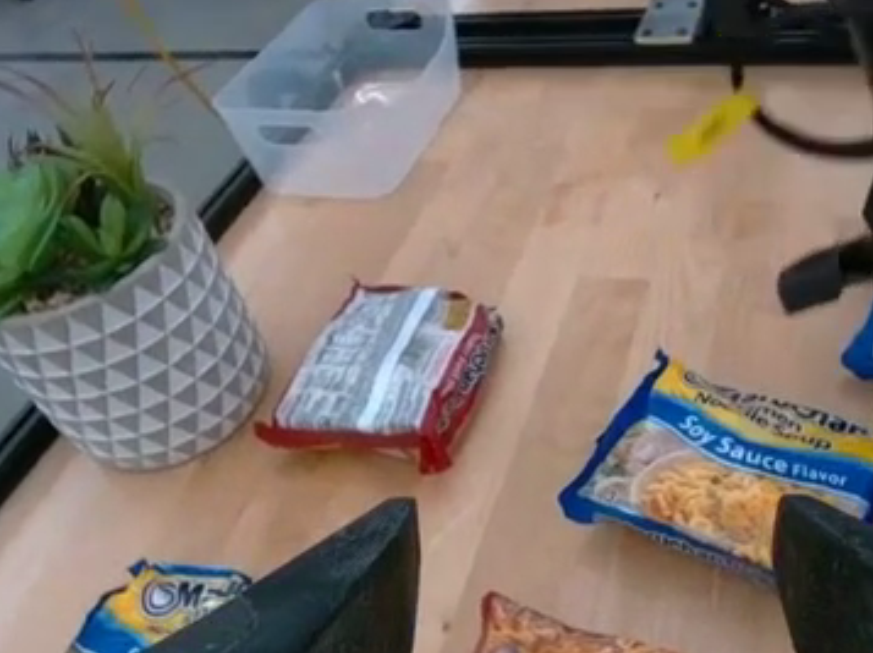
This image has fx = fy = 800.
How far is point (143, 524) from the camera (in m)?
0.450
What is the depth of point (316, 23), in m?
0.707
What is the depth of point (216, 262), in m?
0.448
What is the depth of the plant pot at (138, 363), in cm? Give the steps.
Actual size ≈ 12.5 cm
Opposite edges: (54, 425), (232, 283)
Size in pixels = √((232 - 54)² + (425 - 283)²) = 228 px
Depth = focal length · actual size / size in pixels = 800 · 12.5 / 228 = 43.9 cm
